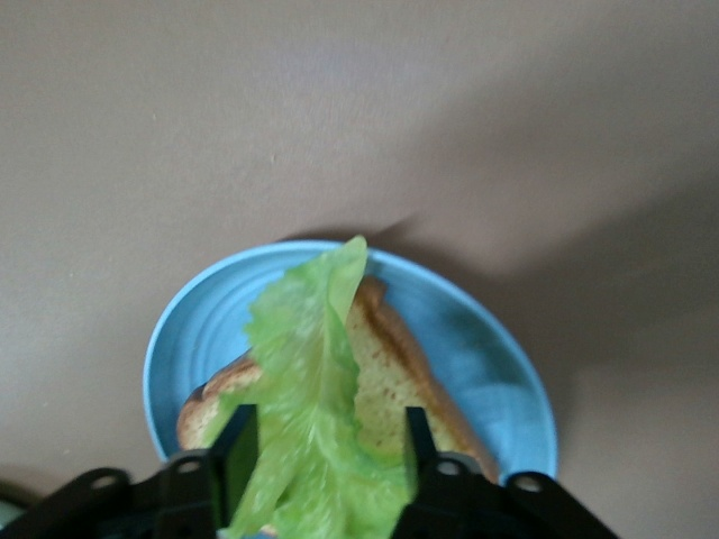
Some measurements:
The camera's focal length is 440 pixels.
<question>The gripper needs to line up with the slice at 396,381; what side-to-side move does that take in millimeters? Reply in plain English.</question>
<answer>The side offset from the fingertips to the slice at 396,381 works out to 26 mm to the right.</answer>
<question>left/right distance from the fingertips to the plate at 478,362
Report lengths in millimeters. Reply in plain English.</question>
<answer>The TCP must translate sideways to align with the plate at 478,362, by 62 mm to the right.</answer>
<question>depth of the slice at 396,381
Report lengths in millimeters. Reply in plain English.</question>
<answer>From where the picture was taken, the slice at 396,381 is about 188 mm away.</answer>
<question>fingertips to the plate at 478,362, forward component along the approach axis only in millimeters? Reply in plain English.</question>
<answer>Ignoring sideways offset, the plate at 478,362 is ahead of the fingertips along the tool axis by 29 mm.</answer>
